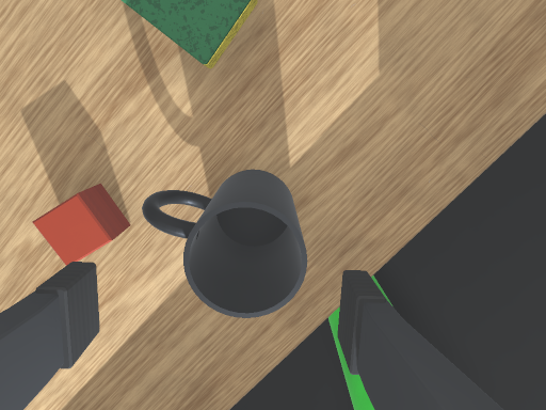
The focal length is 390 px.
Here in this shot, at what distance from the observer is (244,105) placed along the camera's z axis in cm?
29.1

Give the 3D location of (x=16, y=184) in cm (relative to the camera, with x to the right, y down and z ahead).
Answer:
(-20.2, -1.6, 30.4)

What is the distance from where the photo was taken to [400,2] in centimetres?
27.5

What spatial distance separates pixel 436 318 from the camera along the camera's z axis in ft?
1.482

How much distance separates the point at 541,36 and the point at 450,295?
0.293m

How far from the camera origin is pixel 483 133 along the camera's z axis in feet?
0.977

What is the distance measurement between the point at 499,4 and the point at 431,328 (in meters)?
0.334

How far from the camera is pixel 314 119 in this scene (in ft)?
0.965

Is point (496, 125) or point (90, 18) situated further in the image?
point (496, 125)

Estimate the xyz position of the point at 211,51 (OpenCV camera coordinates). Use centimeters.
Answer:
(-4.0, -10.0, 25.1)

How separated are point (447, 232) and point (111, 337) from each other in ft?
1.500

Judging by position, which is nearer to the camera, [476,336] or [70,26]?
[70,26]

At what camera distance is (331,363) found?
55.3 cm

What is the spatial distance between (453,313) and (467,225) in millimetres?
147

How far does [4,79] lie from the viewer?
285 mm

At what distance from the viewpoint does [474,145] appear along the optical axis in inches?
11.81
